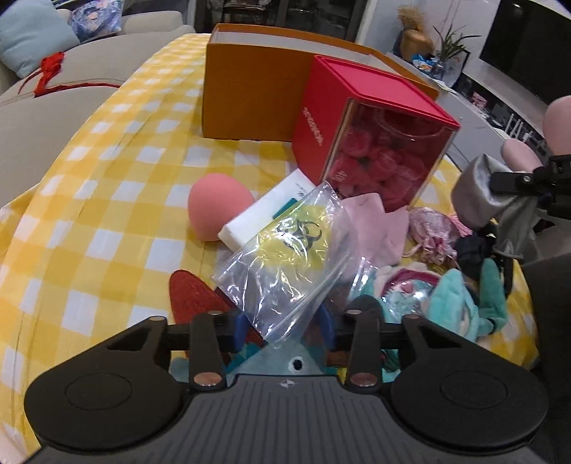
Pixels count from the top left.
Which is nearer to the camera, would you say: the spot at [413, 154] or the spot at [470, 159]? spot at [413, 154]
What is the distance between the camera and the spot at [433, 331]? [millimeters] Leave out the unit. 81
Based on this photo, what's the distance between the spot at [372, 356] and the spot at [404, 25]? [millimeters] Leave out the unit. 2859
Measure how far the spot at [433, 331] and the spot at [413, 154] are from each other. [millimeters] Leave out the unit. 178
How far is it from the spot at [337, 200] over to the spot at [340, 102]? [millimeters] Leave out the unit. 75
